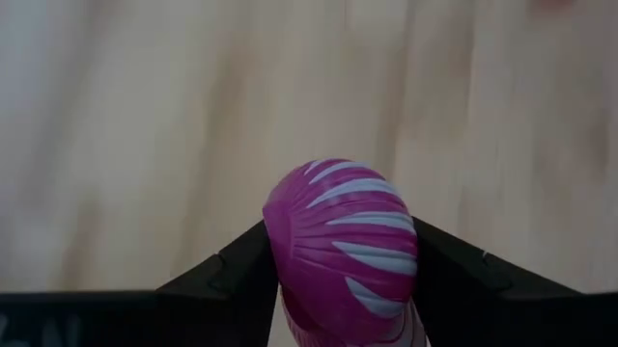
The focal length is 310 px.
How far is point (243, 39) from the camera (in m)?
0.247
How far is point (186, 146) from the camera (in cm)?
23.5
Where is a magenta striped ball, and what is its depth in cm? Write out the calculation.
Location: (342, 232)
Opposite edges: (277, 268), (415, 234)
Size in the image = √((415 - 277)² + (268 - 234)²) = 142 px
Actual size ≈ 3.9 cm
Depth = focal length · actual size / size in the image = 310 · 3.9 / 142 = 8.5 cm
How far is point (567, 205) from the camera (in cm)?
20.7
